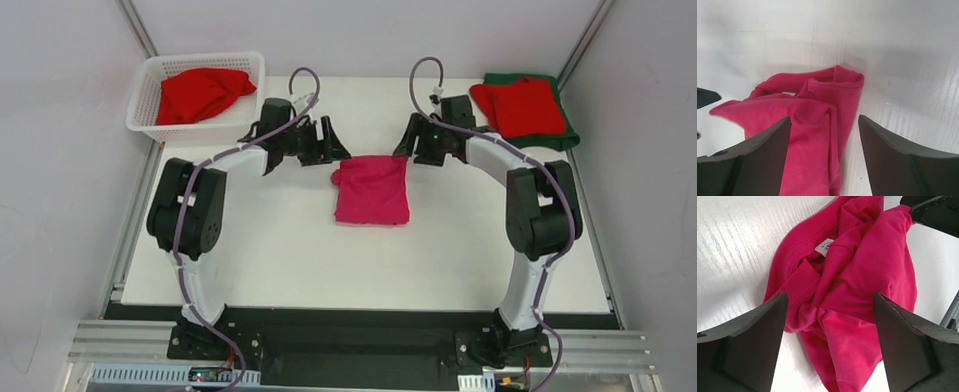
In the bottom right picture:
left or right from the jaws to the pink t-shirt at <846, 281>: right
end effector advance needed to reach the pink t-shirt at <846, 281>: 1.8 centimetres
